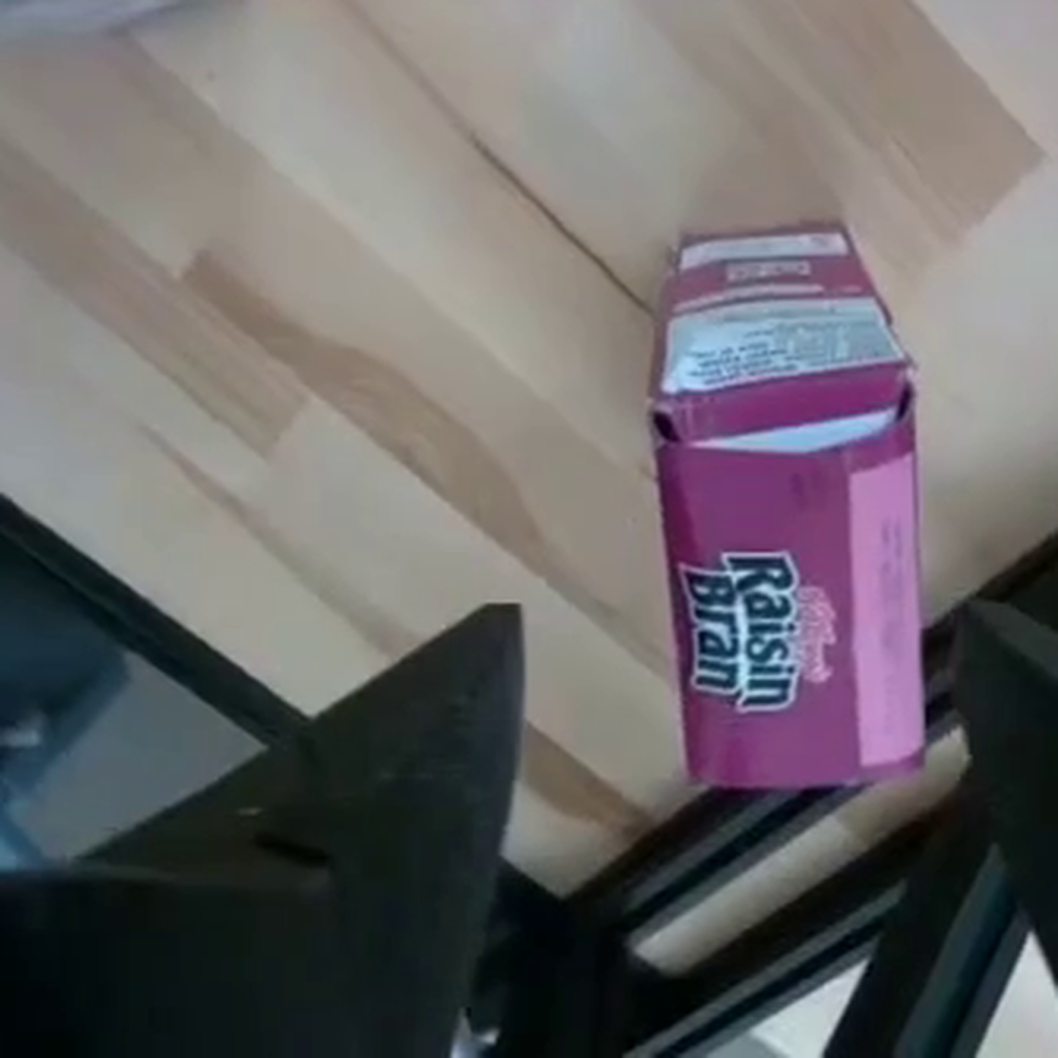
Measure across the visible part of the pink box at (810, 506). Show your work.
Physical size ≈ 3.8 cm
Edges: (661, 513), (917, 502)
Apparent size = sqrt((917 - 661)^2 + (513 - 502)^2) = 256 px
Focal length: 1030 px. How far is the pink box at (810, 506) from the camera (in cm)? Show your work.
Depth = focal length * physical size / apparent size = 1030 * 3.8 / 256 = 15.3 cm
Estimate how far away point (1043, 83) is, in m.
0.235
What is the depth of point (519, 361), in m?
0.278
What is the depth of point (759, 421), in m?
0.148
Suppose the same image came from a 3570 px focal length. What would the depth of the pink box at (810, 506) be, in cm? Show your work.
Depth = focal length * physical size / apparent size = 3570 * 3.8 / 256 = 53.0 cm
